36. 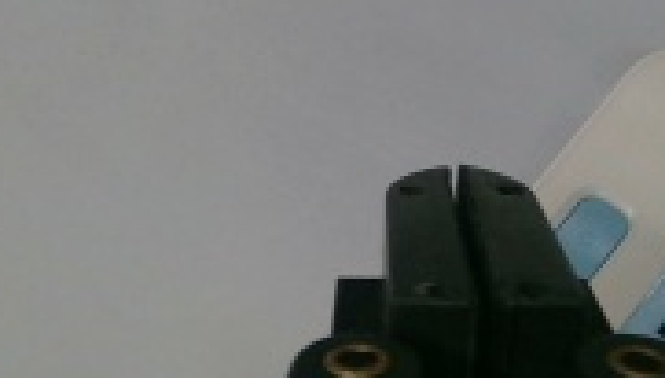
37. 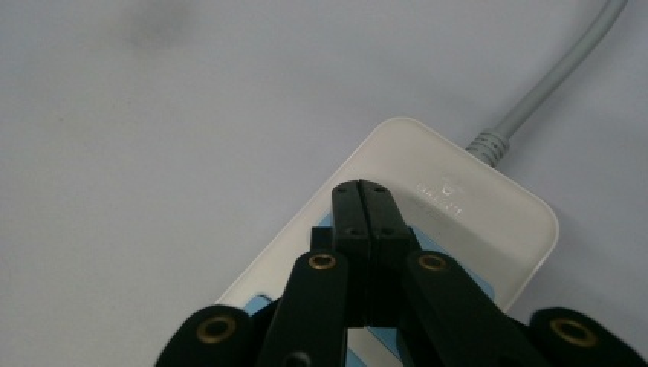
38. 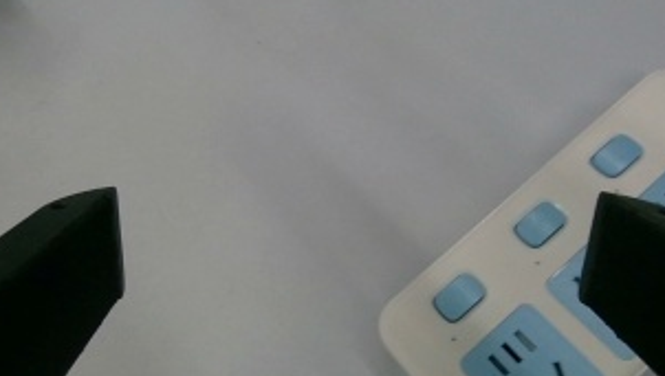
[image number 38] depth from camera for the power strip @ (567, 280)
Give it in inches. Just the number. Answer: 7
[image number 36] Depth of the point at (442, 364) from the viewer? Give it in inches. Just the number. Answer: 3
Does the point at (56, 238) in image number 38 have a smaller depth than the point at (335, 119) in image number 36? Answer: Yes
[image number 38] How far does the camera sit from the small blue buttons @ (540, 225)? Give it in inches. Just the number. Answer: 7
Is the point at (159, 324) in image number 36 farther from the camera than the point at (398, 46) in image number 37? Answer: Yes
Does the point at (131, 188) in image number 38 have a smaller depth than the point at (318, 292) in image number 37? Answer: No
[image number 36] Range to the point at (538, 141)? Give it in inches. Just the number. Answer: 8
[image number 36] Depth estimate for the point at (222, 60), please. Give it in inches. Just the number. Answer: 9
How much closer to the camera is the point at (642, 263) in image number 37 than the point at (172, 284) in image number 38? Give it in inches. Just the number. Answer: 5
